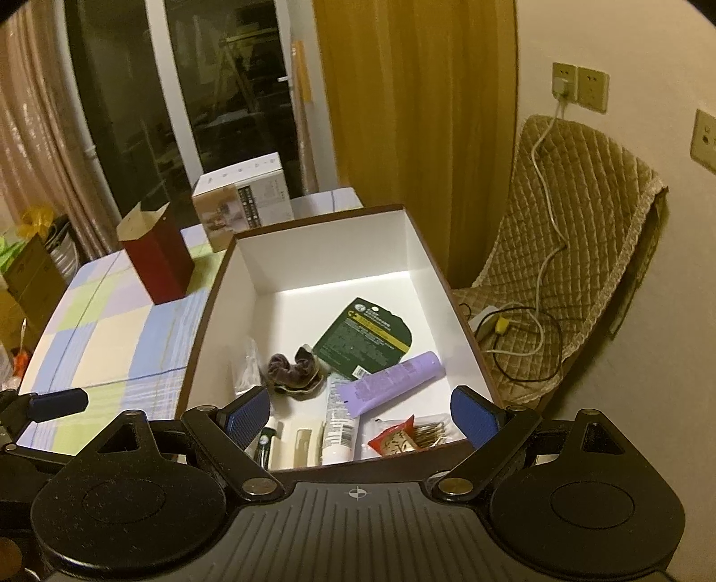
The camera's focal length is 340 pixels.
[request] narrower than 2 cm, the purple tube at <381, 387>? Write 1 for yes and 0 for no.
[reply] 0
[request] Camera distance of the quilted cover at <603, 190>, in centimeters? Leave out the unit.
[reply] 47.7
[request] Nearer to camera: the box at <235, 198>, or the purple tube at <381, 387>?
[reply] purple tube
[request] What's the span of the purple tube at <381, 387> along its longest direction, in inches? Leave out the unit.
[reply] 4.3
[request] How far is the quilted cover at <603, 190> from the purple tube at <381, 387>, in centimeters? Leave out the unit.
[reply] 55.2
